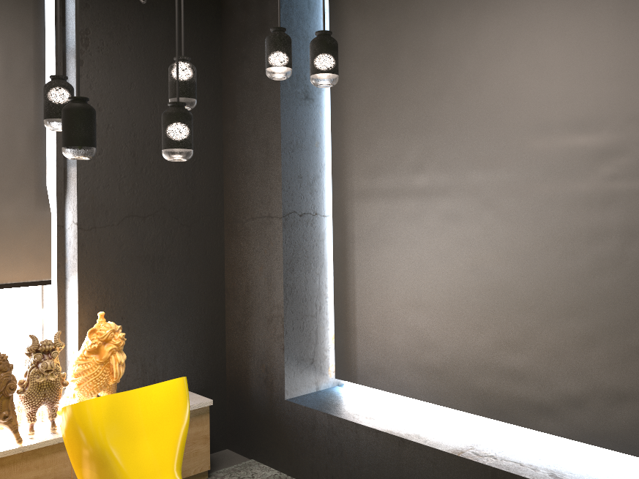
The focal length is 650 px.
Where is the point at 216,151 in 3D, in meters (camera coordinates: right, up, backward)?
(-0.76, 0.66, -4.75)

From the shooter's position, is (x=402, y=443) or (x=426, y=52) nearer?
(x=402, y=443)

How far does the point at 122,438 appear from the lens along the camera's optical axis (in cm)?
313

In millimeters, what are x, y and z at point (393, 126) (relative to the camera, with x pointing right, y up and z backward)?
(474, 723, -4117)

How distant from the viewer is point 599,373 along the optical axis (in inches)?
127

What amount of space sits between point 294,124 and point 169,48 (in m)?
1.05

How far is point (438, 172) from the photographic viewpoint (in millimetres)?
3878

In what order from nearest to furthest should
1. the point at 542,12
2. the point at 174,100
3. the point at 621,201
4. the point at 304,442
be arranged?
1. the point at 621,201
2. the point at 542,12
3. the point at 304,442
4. the point at 174,100

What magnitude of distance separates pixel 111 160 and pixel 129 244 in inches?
22.4

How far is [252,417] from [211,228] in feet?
4.51

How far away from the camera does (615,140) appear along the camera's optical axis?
10.2 ft

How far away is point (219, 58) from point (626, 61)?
2.83 m

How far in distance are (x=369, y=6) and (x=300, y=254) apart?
1.72 meters

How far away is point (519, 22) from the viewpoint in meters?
3.43

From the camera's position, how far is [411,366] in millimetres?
4101

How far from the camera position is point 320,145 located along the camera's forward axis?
178 inches

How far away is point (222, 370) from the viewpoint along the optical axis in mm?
4833

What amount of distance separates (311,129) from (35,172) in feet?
6.00

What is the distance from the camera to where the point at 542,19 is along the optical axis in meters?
3.34

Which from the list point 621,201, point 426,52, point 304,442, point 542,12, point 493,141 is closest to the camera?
point 621,201

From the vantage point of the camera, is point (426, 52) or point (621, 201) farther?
point (426, 52)

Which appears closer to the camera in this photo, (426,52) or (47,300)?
(426,52)

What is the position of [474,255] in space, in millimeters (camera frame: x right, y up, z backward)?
(886, -90, -3719)
